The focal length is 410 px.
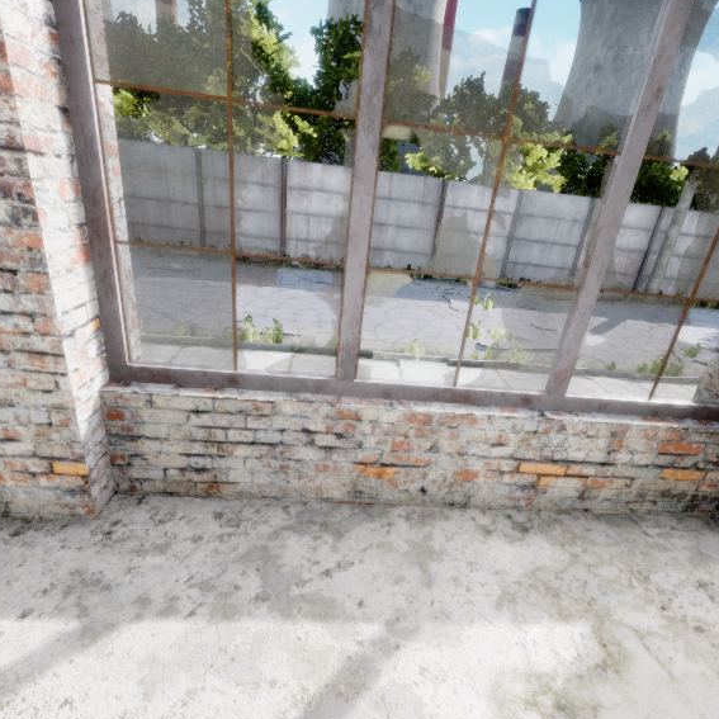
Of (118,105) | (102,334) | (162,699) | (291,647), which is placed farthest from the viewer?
(118,105)

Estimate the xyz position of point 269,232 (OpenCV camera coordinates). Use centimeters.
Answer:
(-347, -494, 1591)

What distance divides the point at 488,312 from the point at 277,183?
9132 millimetres

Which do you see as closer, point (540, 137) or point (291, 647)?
point (291, 647)

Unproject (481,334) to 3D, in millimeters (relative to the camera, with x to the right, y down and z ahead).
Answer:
(2942, -614, 9644)

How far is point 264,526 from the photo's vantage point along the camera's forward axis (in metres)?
2.34

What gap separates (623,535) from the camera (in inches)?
98.8

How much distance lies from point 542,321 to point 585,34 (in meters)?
98.6

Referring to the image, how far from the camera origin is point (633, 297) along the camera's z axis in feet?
53.8

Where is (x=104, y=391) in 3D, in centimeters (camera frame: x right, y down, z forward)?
(-135, 17, 221)

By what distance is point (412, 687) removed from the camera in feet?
5.37

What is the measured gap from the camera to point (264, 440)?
2361mm

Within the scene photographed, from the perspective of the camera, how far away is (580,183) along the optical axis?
2148 centimetres

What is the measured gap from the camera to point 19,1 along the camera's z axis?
151 centimetres

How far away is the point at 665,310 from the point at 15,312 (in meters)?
19.3

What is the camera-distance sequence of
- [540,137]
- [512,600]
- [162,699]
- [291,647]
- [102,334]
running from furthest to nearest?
1. [540,137]
2. [102,334]
3. [512,600]
4. [291,647]
5. [162,699]

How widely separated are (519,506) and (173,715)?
2.09 m

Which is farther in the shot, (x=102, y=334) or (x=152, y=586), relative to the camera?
(x=102, y=334)

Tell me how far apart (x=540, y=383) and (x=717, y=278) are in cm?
1604

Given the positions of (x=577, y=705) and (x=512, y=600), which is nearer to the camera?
(x=577, y=705)

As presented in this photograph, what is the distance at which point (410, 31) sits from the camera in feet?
223

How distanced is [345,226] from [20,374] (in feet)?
49.2

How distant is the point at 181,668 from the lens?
1.64m
